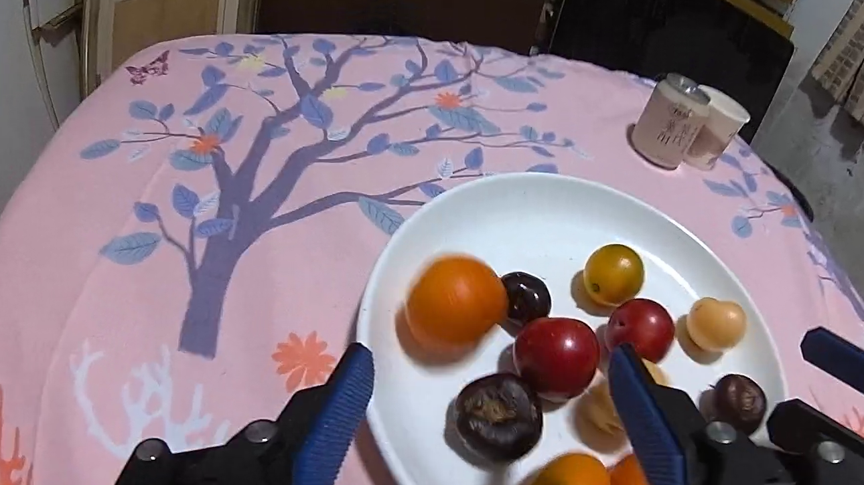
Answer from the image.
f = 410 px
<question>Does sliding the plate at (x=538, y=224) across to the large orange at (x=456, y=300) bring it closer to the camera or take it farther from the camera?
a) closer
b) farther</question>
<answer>a)</answer>
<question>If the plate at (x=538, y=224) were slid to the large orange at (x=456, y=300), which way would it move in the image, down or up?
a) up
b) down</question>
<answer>b)</answer>
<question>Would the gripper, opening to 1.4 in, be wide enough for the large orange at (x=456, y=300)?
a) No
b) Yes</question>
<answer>a)</answer>
